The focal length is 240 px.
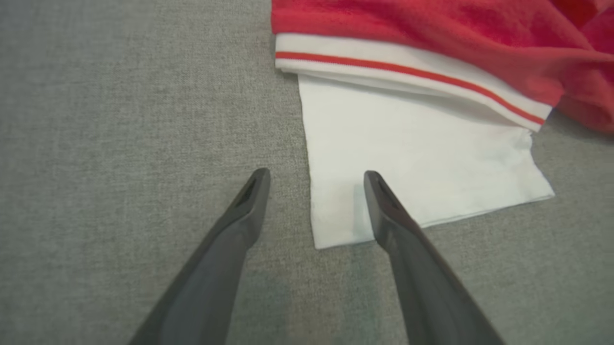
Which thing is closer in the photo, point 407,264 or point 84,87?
point 407,264

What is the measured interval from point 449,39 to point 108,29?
0.569 feet

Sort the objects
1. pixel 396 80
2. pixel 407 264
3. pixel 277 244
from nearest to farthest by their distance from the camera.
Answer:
pixel 407 264 → pixel 277 244 → pixel 396 80

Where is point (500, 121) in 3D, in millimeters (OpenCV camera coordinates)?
(113, -25, 133)

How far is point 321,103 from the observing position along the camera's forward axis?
121 millimetres

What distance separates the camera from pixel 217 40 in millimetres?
125

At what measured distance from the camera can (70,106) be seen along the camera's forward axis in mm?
100

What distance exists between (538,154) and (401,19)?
118 millimetres

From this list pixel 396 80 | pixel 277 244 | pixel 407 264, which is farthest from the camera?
pixel 396 80

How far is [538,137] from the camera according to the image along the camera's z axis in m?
0.140

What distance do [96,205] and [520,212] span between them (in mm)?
202

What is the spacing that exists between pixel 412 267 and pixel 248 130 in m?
0.086

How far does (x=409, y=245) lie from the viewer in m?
0.067

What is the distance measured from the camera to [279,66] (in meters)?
0.118

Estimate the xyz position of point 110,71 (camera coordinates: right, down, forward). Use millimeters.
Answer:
(-95, -46, 109)

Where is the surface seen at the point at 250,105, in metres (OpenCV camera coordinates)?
(-0.028, -0.029, 0.115)

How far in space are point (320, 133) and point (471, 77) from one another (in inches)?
3.33

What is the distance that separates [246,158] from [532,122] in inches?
6.26

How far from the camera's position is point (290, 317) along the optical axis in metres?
0.092

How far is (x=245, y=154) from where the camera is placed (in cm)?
10.6

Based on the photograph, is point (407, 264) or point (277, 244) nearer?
point (407, 264)

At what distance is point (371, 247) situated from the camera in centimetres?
10.4
